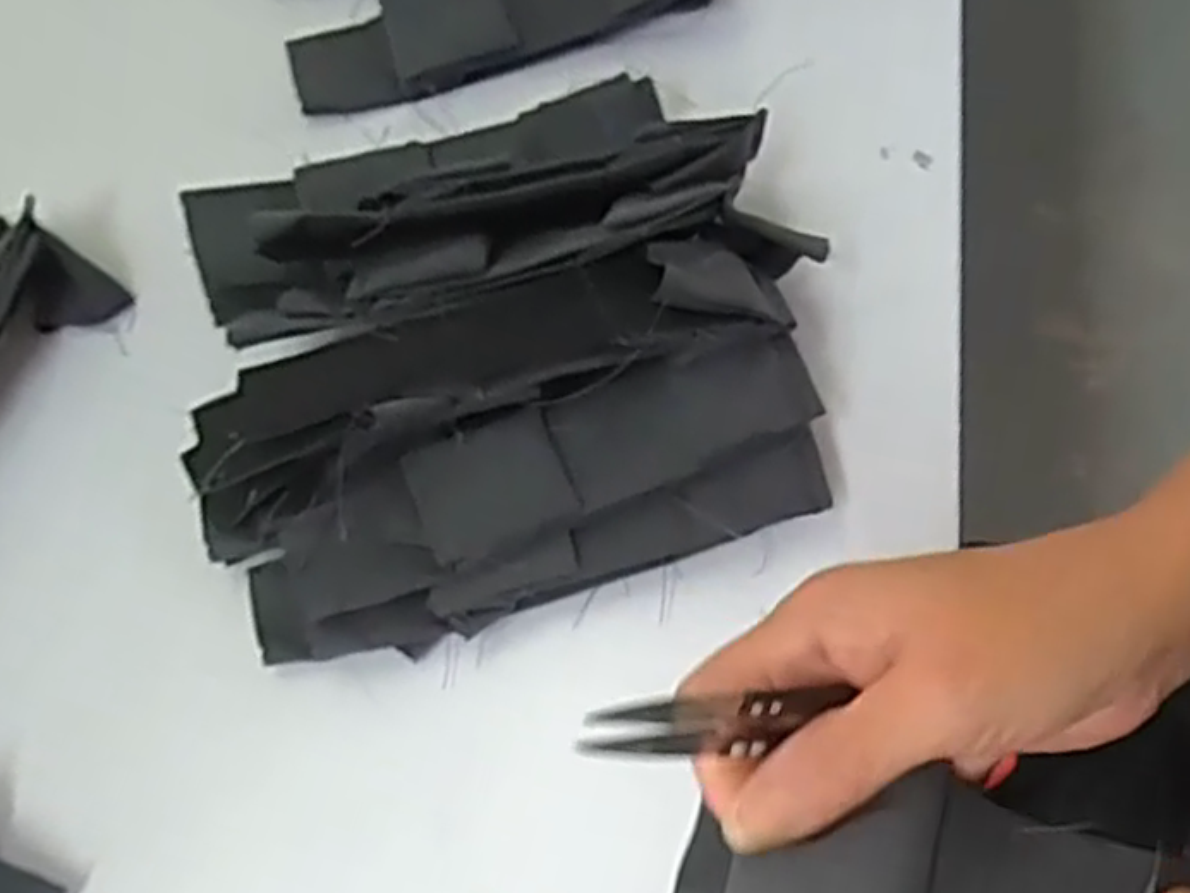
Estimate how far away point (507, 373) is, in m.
0.405
